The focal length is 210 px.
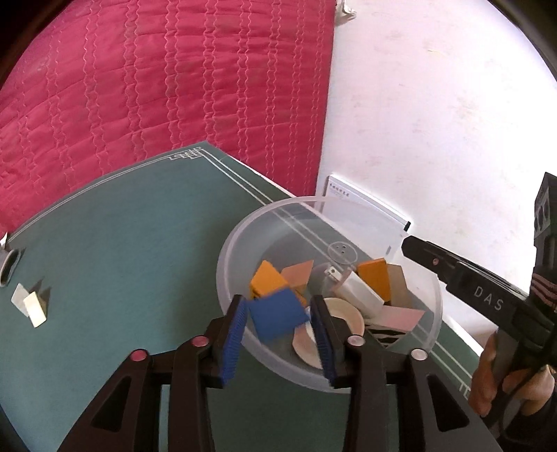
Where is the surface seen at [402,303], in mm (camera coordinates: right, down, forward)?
(125, 59, 187)

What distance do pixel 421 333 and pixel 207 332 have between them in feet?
0.639

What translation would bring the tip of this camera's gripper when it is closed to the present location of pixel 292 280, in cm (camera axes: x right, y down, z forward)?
(1.2, -0.2, 6.7)

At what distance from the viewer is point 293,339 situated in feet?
0.534

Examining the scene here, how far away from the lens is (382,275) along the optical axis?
0.189 metres

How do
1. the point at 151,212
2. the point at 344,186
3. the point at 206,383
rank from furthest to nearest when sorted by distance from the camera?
the point at 344,186 → the point at 151,212 → the point at 206,383

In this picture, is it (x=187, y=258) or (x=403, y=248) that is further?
(x=187, y=258)

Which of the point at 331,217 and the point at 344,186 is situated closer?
the point at 331,217

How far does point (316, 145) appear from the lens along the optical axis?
804 millimetres

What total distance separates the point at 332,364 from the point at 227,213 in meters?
0.255

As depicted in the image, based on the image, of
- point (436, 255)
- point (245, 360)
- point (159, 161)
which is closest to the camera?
point (436, 255)

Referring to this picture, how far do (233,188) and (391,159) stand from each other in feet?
1.976

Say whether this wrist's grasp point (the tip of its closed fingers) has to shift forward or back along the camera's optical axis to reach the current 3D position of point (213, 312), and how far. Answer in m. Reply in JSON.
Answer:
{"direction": "forward", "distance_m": 0.053}

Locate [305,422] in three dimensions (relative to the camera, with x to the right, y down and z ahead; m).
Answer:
(0.019, 0.134, 0.119)

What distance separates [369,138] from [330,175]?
0.263m

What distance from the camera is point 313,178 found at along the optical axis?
91.9cm

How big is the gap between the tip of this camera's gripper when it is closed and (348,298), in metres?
0.069

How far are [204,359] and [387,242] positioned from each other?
24.9cm

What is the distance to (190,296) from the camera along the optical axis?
0.193 m

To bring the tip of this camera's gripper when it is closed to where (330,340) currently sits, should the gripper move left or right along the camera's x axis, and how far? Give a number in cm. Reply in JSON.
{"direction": "right", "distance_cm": 2.1}

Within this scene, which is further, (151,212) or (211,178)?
(211,178)

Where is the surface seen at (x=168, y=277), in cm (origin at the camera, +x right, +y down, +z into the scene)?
(-11.9, 3.5, 20.5)

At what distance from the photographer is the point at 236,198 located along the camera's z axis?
318mm

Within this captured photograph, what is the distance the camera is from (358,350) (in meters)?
0.070

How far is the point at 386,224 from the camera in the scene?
0.822 ft

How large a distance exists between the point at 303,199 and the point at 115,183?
0.388 metres

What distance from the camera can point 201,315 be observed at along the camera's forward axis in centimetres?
17.9
